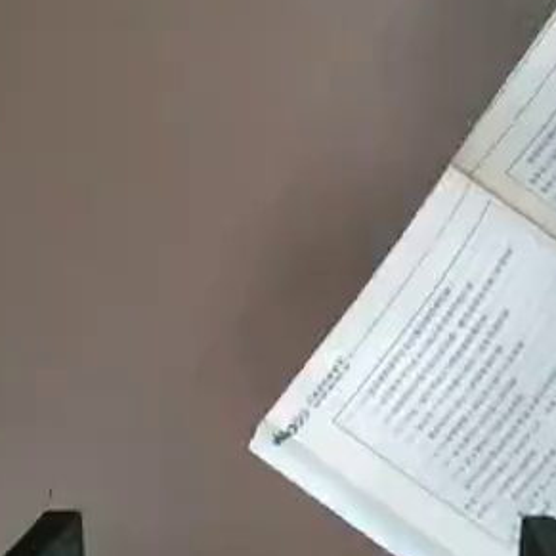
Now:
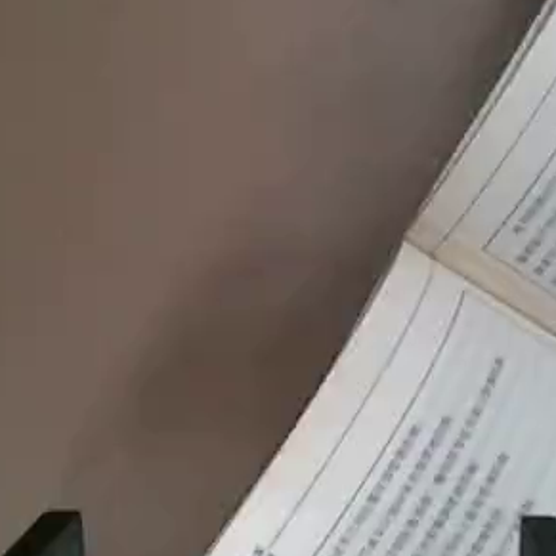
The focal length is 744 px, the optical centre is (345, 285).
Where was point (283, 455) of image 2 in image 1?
[359, 300]
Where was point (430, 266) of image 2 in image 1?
[467, 182]
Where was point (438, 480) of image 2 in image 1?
[461, 324]
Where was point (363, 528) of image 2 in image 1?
[409, 351]
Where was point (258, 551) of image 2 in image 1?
[340, 361]
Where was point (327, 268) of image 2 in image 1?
[393, 183]
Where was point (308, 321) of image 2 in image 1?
[378, 219]
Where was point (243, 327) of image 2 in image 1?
[332, 221]
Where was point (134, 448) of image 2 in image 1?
[255, 298]
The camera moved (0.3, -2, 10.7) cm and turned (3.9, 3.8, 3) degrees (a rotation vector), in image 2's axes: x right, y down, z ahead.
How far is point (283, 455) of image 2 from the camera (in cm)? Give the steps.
Same point in image 1: (359, 300)
Lens distortion: small
Without the rotation = (359, 300) rotated by (-3.9, -3.8, -3) degrees = (312, 351)
Disparity in y = 351 − 455 = -104 px
Pixels from centre = 351 − 285 = 66 px
Depth = (focal length × move down − pixels from centre × move ahead) ÷ disparity = (744 × (-2) − 66 × 10.7) ÷ (-104) = (-1488 − 706.2) ÷ (-104) = -2194.2 ÷ (-104) = 21.1 cm
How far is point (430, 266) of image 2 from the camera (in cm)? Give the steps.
Same point in image 1: (467, 182)
Lens distortion: small
Without the rotation = (467, 182) rotated by (-3.9, -3.8, -3) degrees = (412, 229)
Disparity in y = 229 − 266 = -37 px
Pixels from centre = 229 − 285 = -56 px
Depth = (focal length × move down − pixels from centre × move ahead) ÷ disparity = (744 × (-2) − (-56) × 10.7) ÷ (-37) = (-1488 − (-599.2)) ÷ (-37) = -888.8 ÷ (-37) = 24.0 cm
